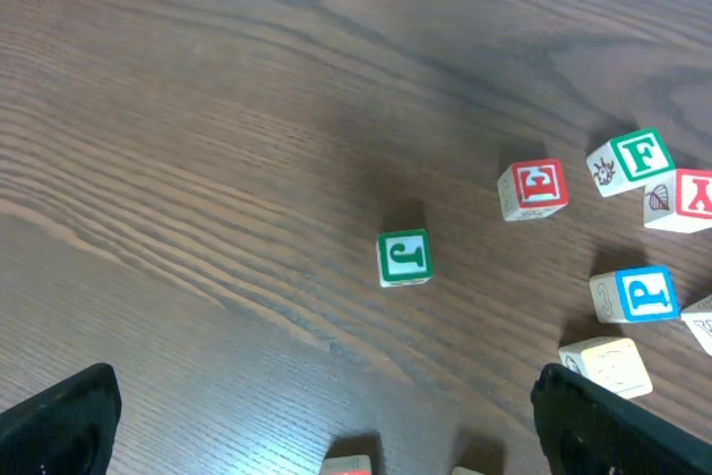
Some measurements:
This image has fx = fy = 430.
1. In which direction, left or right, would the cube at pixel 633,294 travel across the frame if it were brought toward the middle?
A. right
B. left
B
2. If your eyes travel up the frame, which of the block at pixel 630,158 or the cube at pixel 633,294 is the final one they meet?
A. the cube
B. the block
B
